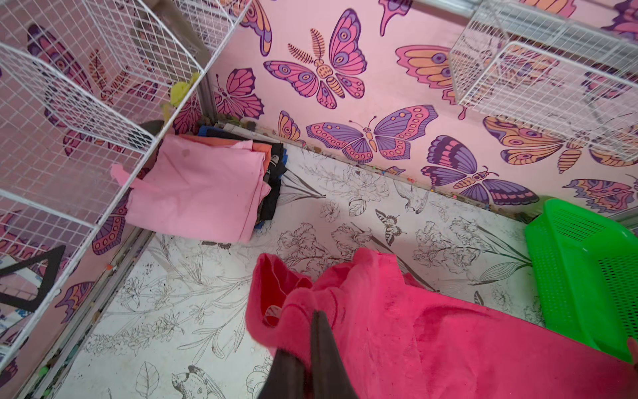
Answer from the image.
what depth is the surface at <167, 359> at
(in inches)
14.8 in

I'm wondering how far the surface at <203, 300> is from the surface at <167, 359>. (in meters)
0.095 m

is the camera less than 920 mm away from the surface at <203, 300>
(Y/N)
Y

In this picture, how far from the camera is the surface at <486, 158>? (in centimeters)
57.1 cm

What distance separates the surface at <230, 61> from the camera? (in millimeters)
545 mm

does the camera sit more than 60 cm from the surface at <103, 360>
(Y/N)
N

